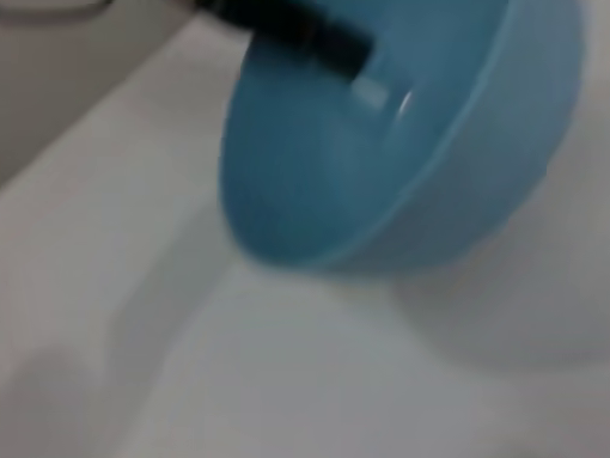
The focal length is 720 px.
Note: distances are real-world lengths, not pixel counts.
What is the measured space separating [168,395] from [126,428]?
27 millimetres

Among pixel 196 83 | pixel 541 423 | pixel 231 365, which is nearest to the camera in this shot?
pixel 541 423

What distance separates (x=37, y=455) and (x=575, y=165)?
1.034ft

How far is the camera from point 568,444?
0.251 metres

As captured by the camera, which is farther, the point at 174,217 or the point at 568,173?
the point at 174,217

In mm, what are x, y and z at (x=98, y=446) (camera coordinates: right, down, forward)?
(-106, 112, 380)

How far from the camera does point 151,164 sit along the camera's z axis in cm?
52.5

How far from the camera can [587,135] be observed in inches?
13.22

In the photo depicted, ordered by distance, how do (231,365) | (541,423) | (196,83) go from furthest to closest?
(196,83)
(231,365)
(541,423)

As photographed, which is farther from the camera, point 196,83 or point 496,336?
point 196,83

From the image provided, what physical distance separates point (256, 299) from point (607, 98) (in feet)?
0.661

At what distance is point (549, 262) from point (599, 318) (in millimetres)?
36

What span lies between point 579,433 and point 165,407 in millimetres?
206

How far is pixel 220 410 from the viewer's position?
0.351 meters

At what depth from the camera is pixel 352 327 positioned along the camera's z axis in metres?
0.339

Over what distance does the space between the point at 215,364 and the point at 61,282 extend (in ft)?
0.561

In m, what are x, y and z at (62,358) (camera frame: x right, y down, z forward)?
(-0.144, 0.077, 0.441)

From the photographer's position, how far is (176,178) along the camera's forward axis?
0.496 meters

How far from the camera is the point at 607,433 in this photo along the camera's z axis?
0.811 feet

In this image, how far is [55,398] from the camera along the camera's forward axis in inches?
16.60

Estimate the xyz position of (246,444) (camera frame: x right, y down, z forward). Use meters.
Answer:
(-0.026, 0.097, 0.330)

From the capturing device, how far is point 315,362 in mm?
337

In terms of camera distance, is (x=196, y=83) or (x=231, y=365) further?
(x=196, y=83)
